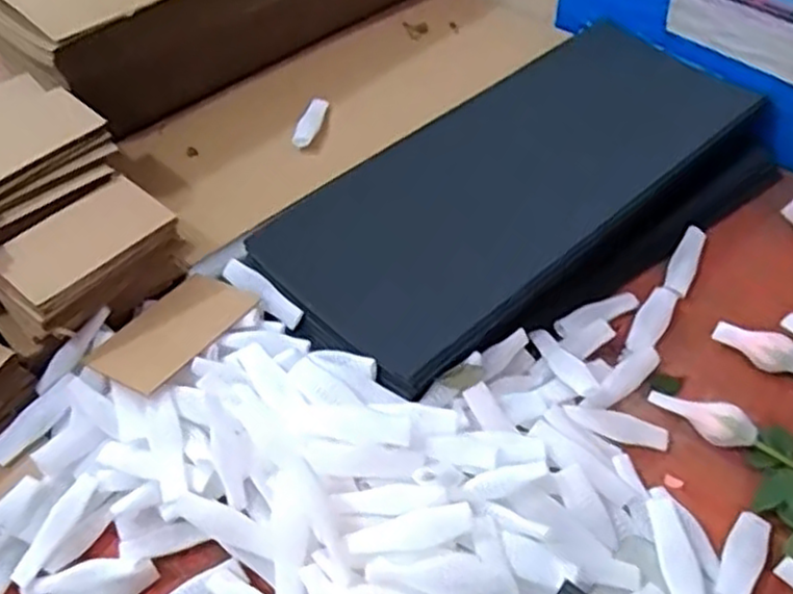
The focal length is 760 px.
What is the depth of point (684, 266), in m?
0.733
